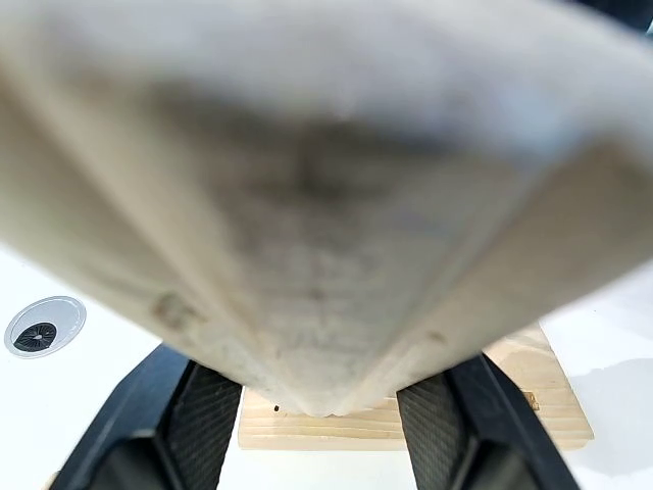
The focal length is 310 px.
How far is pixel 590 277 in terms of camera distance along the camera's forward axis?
0.07m

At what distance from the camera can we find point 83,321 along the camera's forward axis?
0.879ft

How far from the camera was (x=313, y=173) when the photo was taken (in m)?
0.06

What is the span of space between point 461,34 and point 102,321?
31.7 centimetres

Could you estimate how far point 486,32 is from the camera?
0.07 meters

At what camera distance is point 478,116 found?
0.201 ft

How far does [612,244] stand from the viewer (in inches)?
2.20

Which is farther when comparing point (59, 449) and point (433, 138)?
point (59, 449)

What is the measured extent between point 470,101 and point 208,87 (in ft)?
0.19

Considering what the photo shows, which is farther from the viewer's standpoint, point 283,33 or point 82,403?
point 82,403

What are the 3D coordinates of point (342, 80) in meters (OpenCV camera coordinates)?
(0.003, -0.038, 0.064)

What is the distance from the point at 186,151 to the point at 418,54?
53 millimetres

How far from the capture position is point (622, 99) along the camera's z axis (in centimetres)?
6.5

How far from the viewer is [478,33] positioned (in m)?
0.07

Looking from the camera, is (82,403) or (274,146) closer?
(274,146)

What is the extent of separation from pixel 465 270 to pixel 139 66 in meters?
0.09

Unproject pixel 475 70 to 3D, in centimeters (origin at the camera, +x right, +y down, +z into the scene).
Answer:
(3.0, -3.9, 6.2)

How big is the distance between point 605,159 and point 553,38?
1.11 inches

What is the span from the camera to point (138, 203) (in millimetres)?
70

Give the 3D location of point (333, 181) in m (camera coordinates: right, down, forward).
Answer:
(0.001, -0.017, 0.063)

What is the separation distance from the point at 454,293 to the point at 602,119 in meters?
0.05
